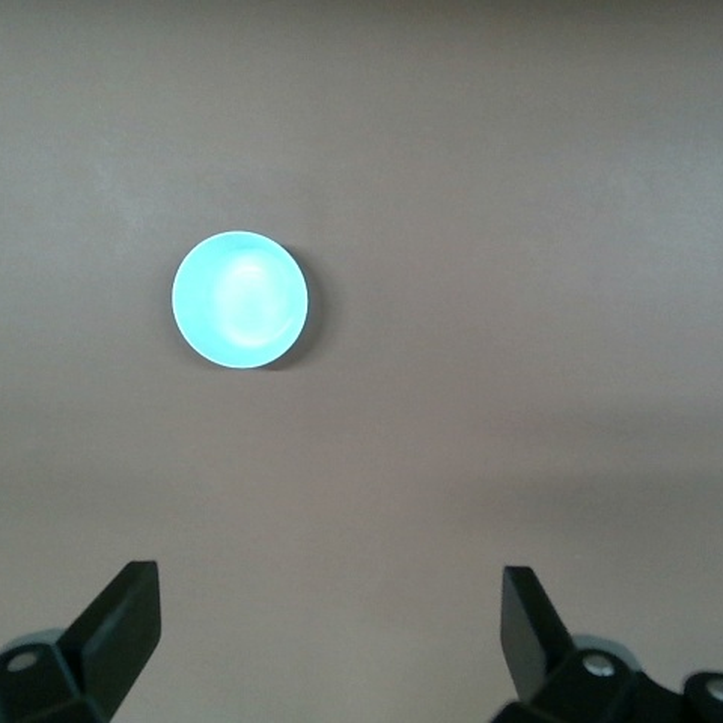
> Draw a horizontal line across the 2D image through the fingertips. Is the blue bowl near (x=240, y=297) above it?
Yes.
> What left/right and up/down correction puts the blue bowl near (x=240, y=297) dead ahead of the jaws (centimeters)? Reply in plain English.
The end effector points straight at the blue bowl after shifting 11.2 cm left and 7.7 cm up.
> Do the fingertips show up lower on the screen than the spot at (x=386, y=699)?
No.
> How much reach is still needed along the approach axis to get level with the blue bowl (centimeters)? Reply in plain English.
The axial distance from the jaws to the blue bowl is 40.1 cm.
